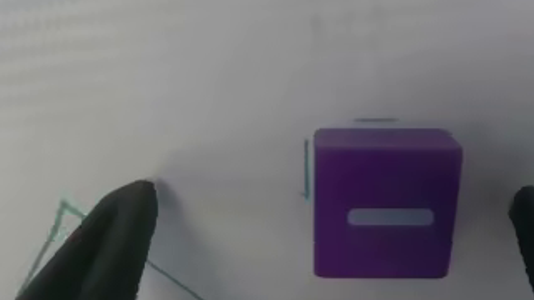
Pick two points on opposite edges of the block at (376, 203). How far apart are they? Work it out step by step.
Physical span ≈ 2.9 cm
Opposite edges: (315, 203), (456, 203)
Span in the image = 456 − 315 = 141 px
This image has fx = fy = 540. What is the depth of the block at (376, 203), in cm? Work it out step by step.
Depth = focal length × physical span / span in the image = 540 × 2.9 / 141 = 11.1 cm
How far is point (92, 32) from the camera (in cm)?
11.4
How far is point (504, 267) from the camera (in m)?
0.134
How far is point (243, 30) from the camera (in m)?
0.113
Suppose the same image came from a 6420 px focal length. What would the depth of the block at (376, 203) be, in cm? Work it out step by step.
Depth = focal length × physical span / span in the image = 6420 × 2.9 / 141 = 132.0 cm
